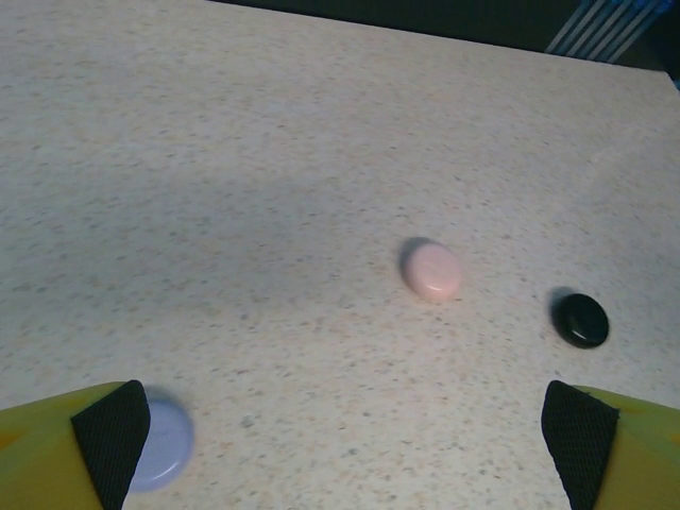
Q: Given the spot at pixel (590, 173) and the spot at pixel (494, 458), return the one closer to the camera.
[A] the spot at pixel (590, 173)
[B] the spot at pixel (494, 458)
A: B
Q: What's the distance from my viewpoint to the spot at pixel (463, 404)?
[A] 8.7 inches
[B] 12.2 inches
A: B
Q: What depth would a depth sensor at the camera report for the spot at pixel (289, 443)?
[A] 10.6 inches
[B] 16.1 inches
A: A
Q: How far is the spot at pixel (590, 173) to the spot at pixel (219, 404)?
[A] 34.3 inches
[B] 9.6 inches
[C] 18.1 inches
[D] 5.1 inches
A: C
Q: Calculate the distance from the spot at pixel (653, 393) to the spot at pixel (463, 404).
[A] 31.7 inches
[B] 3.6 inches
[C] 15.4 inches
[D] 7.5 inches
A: D
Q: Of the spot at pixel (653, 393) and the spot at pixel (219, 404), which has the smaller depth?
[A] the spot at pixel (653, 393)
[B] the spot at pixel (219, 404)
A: B
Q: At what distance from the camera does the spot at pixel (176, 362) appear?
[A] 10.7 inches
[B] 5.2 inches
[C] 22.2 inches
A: A
